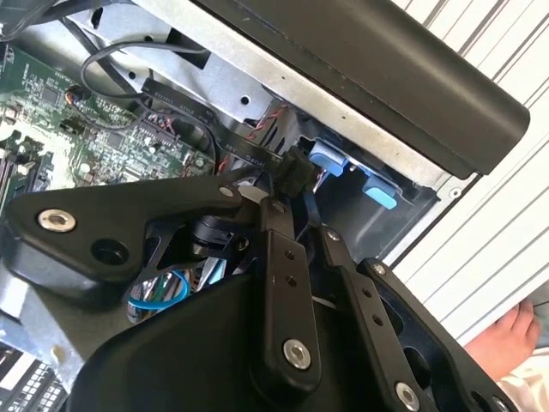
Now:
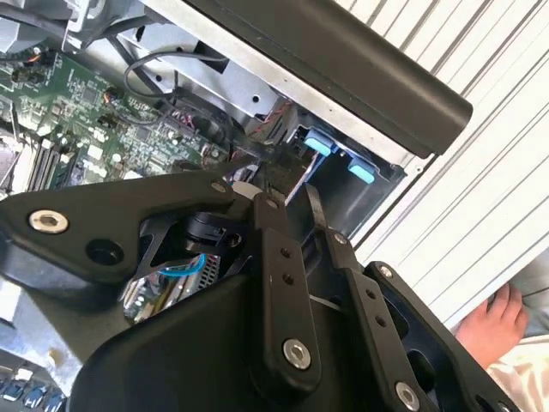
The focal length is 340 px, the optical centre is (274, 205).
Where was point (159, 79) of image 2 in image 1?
[132, 76]
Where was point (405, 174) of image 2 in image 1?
[437, 199]
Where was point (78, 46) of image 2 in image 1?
[0, 30]
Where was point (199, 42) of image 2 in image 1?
[172, 30]
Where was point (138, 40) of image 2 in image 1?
[95, 27]
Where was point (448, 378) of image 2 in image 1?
on the gripper
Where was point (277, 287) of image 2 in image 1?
on the gripper
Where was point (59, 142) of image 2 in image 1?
[17, 150]
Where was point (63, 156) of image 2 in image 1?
[20, 167]
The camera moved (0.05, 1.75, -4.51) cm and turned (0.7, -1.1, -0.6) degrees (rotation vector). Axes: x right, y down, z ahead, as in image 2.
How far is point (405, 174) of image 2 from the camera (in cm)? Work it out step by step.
In image 1: (437, 199)
Lens distortion: small
Without the rotation = (437, 199) rotated by (-0.7, 1.1, 0.6) degrees = (445, 205)
Shift in x = 445 - 405 = 40 px
Pixels from centre = 445 - 274 = 171 px
Depth = (focal length · move right - pixels from centre · move ahead) / shift = (340 · 0.05 - 171 · (-4.51)) / 40 = (17 - (-771.21)) / 40 = 788.21 / 40 = 19.7 cm
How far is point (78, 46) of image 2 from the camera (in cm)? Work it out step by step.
In image 1: (0, 30)
Lens distortion: small
Without the rotation = (0, 30) rotated by (-0.7, 1.1, 0.6) degrees = (14, 35)
Shift in x = 14 - 78 = -64 px
Pixels from centre = 14 - 274 = -260 px
Depth = (focal length · move right - pixels from centre · move ahead) / shift = (340 · 0.05 - (-260) · (-4.51)) / (-64) = (17 - 1172.6) / (-64) = -1155.6 / (-64) = 18.1 cm
